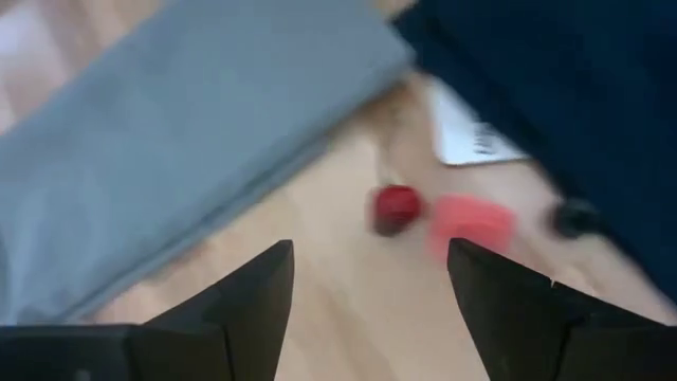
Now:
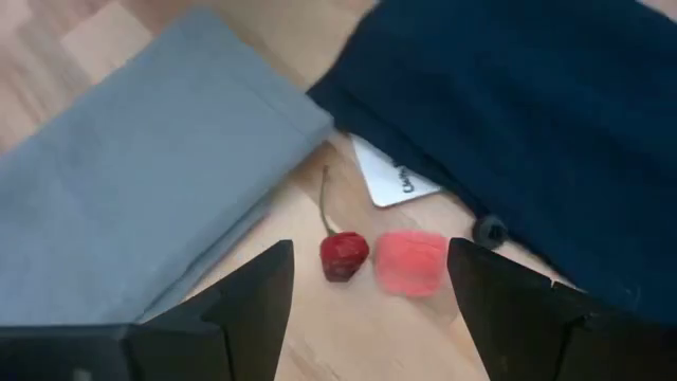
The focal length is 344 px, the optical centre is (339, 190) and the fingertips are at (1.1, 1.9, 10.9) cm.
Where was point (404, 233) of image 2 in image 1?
[468, 199]
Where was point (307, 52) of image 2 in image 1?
out of view
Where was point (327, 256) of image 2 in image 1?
[376, 207]
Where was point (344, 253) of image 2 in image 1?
[396, 208]
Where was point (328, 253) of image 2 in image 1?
[378, 204]
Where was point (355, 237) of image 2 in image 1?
[411, 193]
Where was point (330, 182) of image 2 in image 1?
[398, 126]
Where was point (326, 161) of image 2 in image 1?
[396, 102]
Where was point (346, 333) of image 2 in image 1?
[385, 290]
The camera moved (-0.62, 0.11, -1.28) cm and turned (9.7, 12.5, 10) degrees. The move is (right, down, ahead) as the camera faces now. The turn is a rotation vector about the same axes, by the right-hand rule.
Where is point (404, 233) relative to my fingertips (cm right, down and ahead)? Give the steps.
In image 1: (468, 199)
Lens distortion: small
With the camera's turn undone = (468, 199) rotated by (-9.7, -12.5, -10) degrees = (394, 240)
Parallax in x = 394 - 404 = -10 px
Pixels from centre = 394 - 339 = 55 px
Depth = (focal length · move right - pixels from centre · move ahead) / parallax = (344 · (-0.62) - 55 · (-1.28)) / (-10) = (-213.28 - (-70.4)) / (-10) = -142.88 / (-10) = 14.3 cm
Right of the camera = (x - centre x) · depth / focal length = (404 - 339) · 14.3 / 344 = 2.7 cm
Down from the camera = (y - centre y) · depth / focal length = (233 - 190) · 14.3 / 344 = 1.8 cm
Offset = (right, down, depth) - fingertips = (2.7, 1.8, 14.3) - (1.1, 1.9, 10.9) = (1.6, -0.1, 3.4) cm
Would the fingertips close on that exact spot? no
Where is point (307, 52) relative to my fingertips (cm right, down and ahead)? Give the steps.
In image 1: out of view, so can't triangulate
Depth by eye ≈ 19.0 cm
Right of the camera = (x - centre x) · depth / focal length = (307 - 339) · 19.0 / 344 = -1.8 cm
Down from the camera = (y - centre y) · depth / focal length = (52 - 190) · 19.0 / 344 = -7.6 cm
Offset = (right, down, depth) - fingertips = (-1.8, -7.6, 19.0) - (1.1, 1.9, 10.9) = (-2.9, -9.5, 8.1) cm
Would the fingertips close on that exact spot? no
